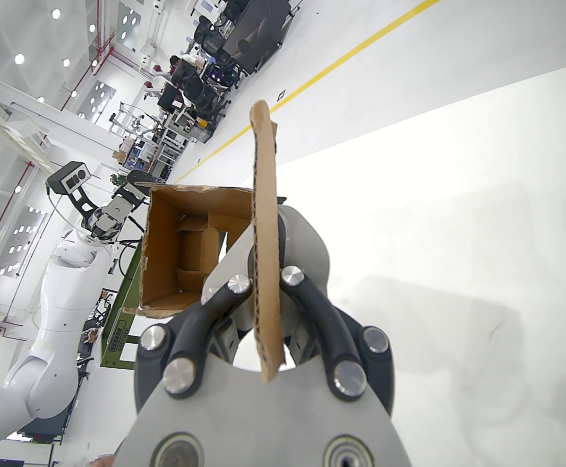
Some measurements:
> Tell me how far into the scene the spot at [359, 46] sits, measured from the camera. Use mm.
Approximately 1570 millimeters.
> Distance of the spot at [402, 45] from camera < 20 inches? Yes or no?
No.
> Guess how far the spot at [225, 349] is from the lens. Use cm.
7.7 centimeters or so.
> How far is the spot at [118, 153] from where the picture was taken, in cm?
The depth is 432.8 centimeters.
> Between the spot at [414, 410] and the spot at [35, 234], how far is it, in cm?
Around 738.9 centimeters.
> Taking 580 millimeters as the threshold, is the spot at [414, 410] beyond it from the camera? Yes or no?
No.
